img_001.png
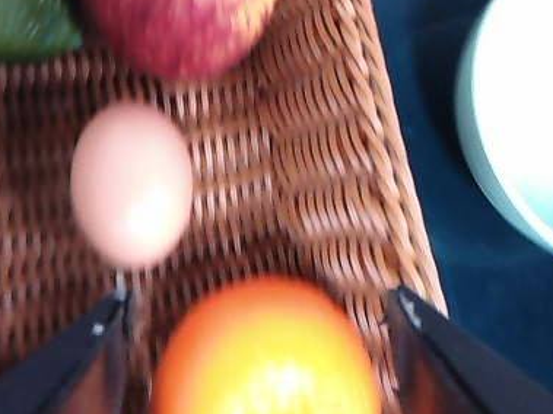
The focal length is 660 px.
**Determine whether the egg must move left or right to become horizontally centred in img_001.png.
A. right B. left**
A.

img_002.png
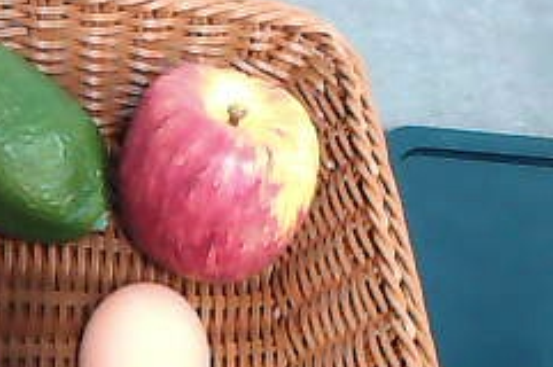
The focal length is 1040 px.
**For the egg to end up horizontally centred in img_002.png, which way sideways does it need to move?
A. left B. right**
B.

